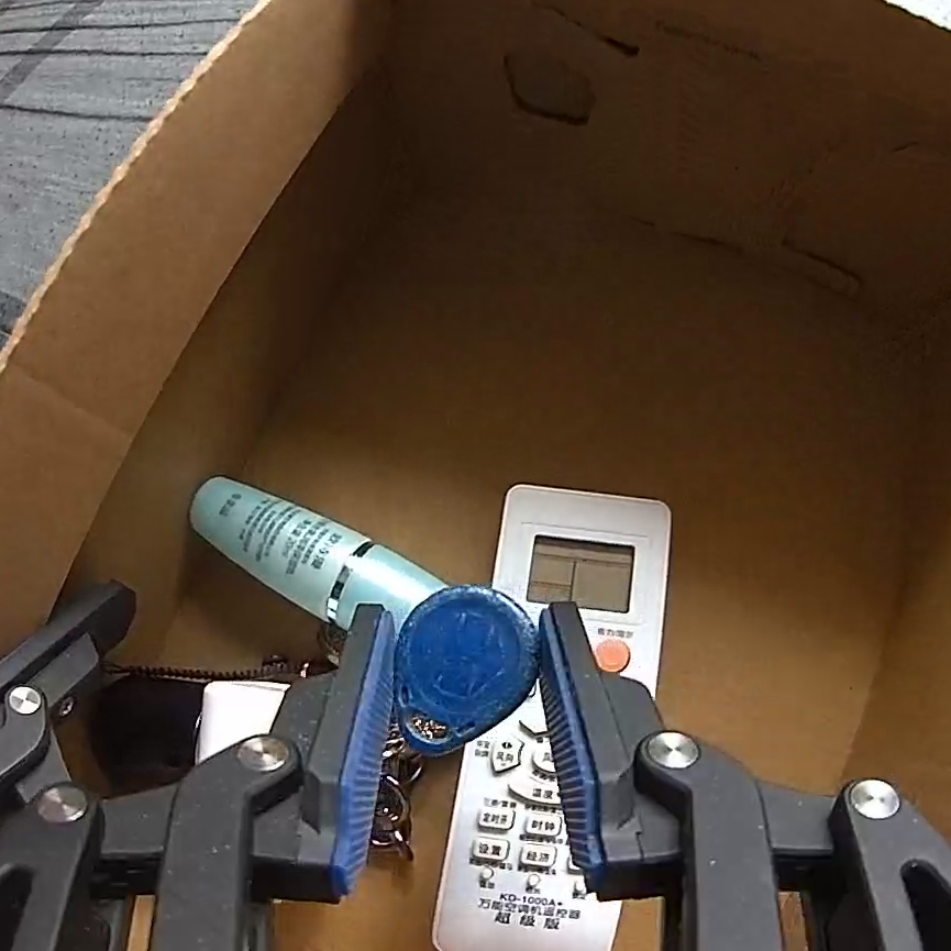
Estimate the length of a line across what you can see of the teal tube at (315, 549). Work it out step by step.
Real span ≈ 2.6 cm
Edge pixels: (288, 602), (331, 520)
Span in pixels = √((331 - 288)² + (602 - 520)²) = 93 px
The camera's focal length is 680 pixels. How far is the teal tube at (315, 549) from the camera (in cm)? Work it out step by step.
Distance from the camera = focal length × real span / span in pixels = 680 × 2.6 / 93 = 19.0 cm
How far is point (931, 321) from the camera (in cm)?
20.0
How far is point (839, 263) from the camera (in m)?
0.20
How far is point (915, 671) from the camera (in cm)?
15.1
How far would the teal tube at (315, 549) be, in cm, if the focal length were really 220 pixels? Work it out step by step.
Distance from the camera = focal length × real span / span in pixels = 220 × 2.6 / 93 = 6.2 cm
